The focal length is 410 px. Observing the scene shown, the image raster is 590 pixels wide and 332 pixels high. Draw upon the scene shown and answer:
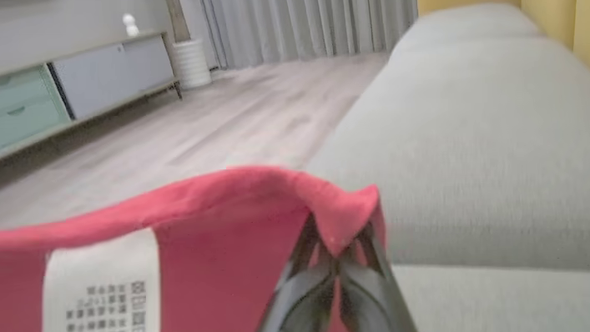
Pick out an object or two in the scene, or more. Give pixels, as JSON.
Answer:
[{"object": "label", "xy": [103, 303]}]

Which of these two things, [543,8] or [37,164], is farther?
[37,164]

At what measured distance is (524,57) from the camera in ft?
3.223

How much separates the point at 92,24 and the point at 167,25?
734 millimetres

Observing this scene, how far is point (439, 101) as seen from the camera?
0.773m

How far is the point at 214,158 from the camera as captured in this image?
1.842m

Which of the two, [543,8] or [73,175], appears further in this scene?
[73,175]

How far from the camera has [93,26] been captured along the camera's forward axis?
286.7 centimetres

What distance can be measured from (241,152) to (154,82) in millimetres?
1367

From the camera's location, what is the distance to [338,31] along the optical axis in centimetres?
359.6

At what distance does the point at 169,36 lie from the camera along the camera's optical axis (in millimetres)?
3471

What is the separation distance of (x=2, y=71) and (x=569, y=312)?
2.373m

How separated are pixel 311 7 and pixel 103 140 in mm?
2074

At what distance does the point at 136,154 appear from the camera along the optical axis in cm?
211.1

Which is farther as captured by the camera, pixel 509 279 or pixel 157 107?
pixel 157 107

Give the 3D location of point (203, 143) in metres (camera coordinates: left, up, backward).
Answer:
(0.443, 0.106, -2.058)

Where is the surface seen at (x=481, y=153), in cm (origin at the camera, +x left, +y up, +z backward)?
(-25.7, 1.7, -54.8)

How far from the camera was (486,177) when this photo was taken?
1.638ft
